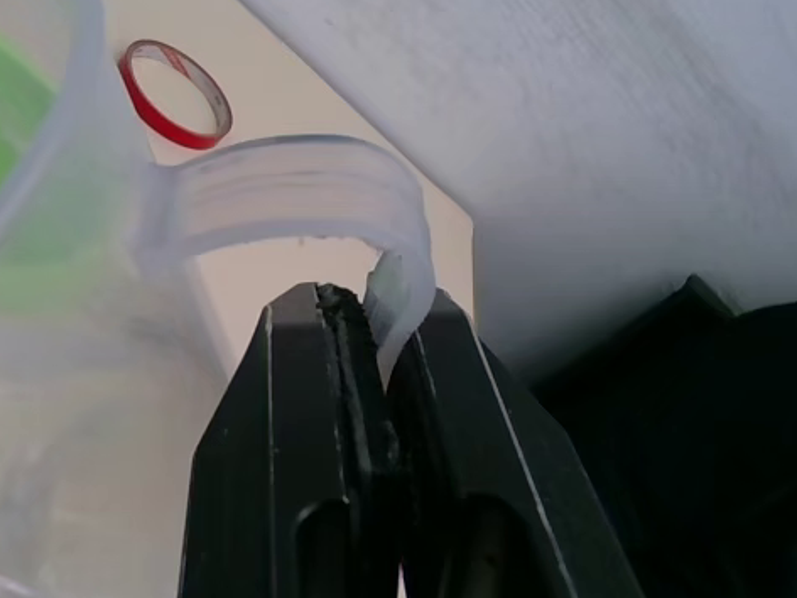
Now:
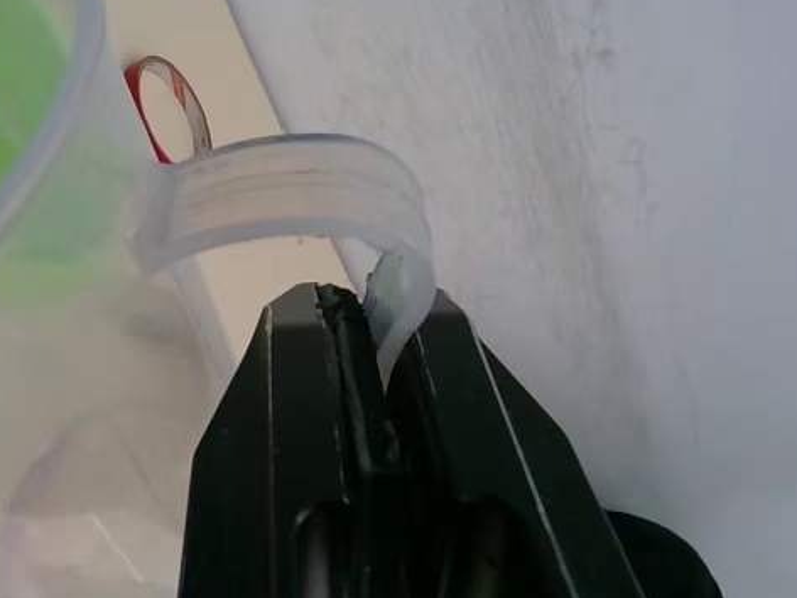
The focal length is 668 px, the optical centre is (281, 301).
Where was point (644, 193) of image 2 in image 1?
out of view
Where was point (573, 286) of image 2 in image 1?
[664, 82]
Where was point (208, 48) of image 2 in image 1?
[192, 9]
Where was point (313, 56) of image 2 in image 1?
out of view
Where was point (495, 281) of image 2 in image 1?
[577, 113]
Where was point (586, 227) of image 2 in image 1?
[653, 13]
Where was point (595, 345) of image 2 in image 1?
[715, 135]
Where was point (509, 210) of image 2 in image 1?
[561, 33]
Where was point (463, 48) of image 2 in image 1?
out of view
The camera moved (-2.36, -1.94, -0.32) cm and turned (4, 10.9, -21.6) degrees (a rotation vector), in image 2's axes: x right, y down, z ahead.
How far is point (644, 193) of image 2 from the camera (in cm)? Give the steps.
Match in image 1: out of view, so can't triangulate
Estimated depth ~ 56.4 cm
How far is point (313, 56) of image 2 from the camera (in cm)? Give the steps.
Match in image 1: out of view, so can't triangulate
Estimated depth ~ 57.2 cm
